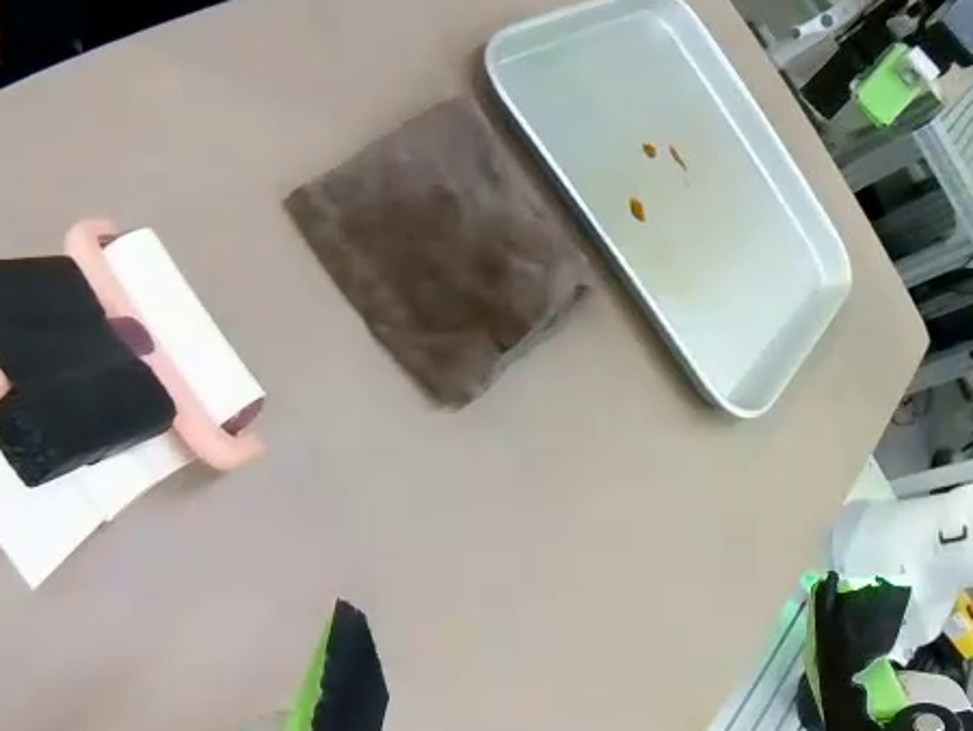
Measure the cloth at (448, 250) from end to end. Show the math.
Actual span ≈ 16.3 cm
Opposite edges: (373, 146), (521, 351)
Span in the image = √((521 − 373)² + (351 − 146)²) = 253 px
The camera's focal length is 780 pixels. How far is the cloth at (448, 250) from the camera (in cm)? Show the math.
Depth = focal length × actual span / span in the image = 780 × 16.3 / 253 = 50.3 cm
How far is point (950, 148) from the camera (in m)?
1.69
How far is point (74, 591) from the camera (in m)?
0.31
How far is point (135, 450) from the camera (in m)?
0.27
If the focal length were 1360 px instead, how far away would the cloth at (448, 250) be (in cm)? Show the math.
Depth = focal length × actual span / span in the image = 1360 × 16.3 / 253 = 87.6 cm
